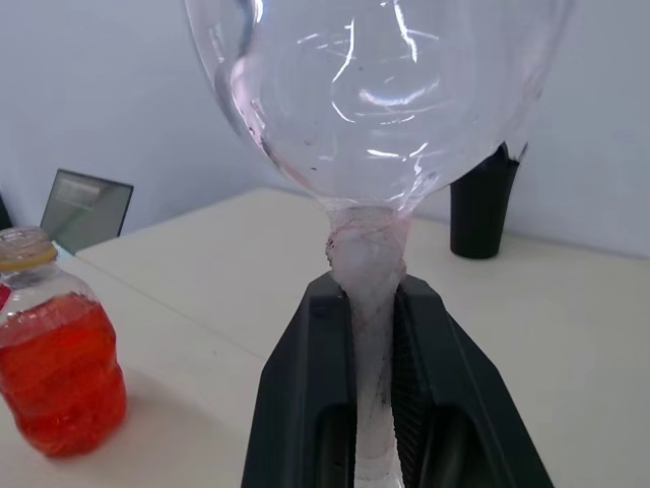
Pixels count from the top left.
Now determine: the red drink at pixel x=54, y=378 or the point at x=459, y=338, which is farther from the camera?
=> The red drink at pixel x=54, y=378
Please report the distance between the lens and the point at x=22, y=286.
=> Roughly 24.8 cm
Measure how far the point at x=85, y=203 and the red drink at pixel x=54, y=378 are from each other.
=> Roughly 77.2 cm
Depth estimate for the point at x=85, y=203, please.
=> Roughly 90.8 cm
